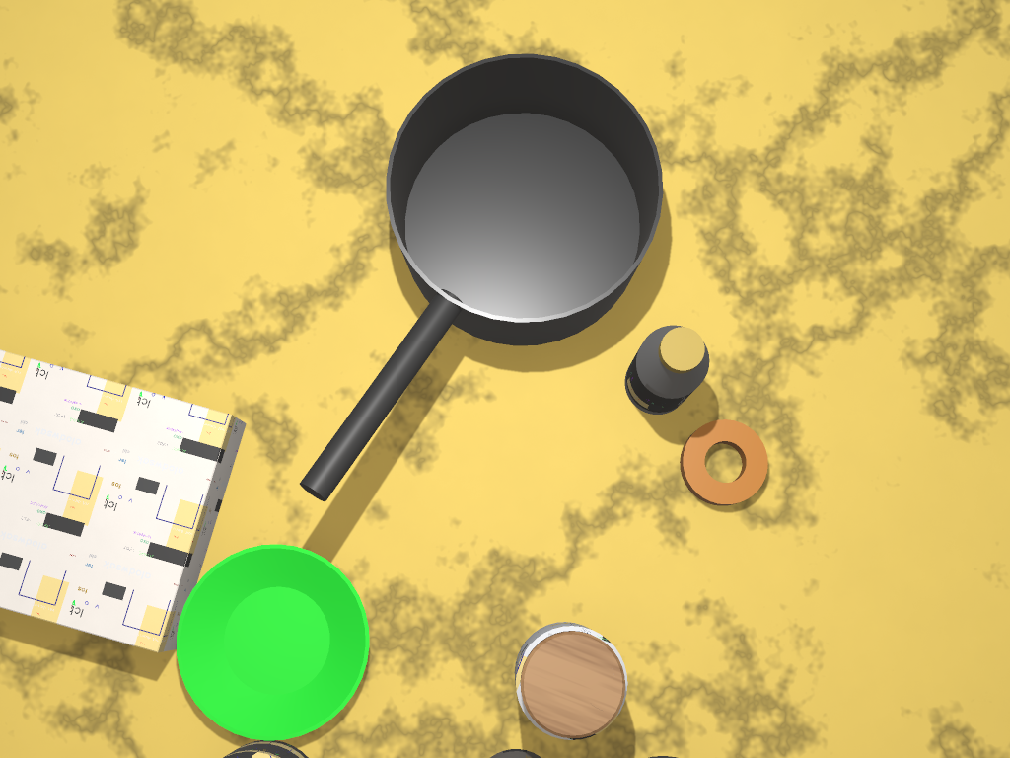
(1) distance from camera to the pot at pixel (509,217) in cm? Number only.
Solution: 110.5
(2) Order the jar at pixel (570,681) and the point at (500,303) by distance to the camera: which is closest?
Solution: jar at pixel (570,681)
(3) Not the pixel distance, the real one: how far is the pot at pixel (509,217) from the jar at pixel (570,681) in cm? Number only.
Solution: 37.9
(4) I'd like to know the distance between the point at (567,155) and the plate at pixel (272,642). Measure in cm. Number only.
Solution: 44.8
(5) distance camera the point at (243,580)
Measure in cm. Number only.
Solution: 105.5
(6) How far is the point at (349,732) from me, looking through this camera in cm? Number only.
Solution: 104.9
